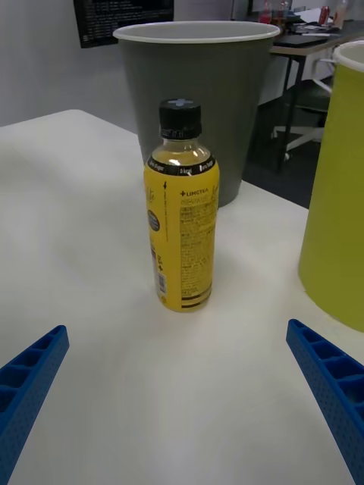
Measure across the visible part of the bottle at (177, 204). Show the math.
Real size ≈ 5.8 cm
Opposite edges: (147, 204), (217, 204)
Apparent size = 217 − 147 = 70 px
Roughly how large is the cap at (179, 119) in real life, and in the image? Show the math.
Real size ≈ 2.9 cm
Opposite edges: (160, 120), (200, 118)
Apparent size = √((200 − 160)² + (120 − 118)²) = 40 px
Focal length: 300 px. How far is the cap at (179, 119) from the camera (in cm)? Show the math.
Distance = focal length × real size ÷ apparent size = 300 × 2.9 ÷ 40 = 21.8 cm
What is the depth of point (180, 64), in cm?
31.7
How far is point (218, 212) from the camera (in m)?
0.464
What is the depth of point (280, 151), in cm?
202.8
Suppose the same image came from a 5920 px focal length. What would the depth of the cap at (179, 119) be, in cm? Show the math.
Distance = focal length × real size ÷ apparent size = 5920 × 2.9 ÷ 40 = 429.2 cm
